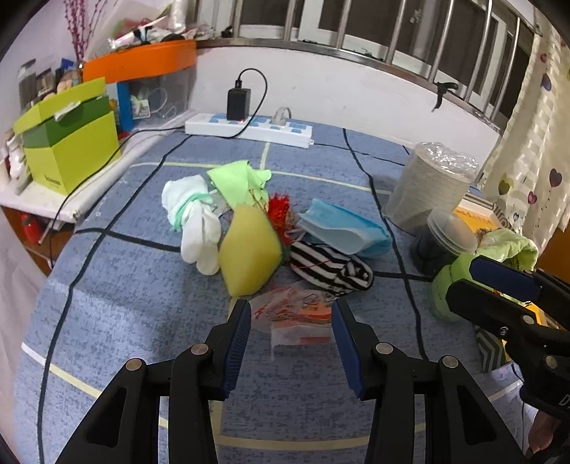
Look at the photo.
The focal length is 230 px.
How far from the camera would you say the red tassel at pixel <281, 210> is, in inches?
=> 9.4
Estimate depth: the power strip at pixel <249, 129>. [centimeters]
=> 40.4
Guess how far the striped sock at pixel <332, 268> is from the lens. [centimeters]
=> 18.6
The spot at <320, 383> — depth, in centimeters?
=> 13.8
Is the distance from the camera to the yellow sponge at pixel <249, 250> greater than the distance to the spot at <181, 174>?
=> no
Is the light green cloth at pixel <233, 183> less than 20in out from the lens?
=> yes
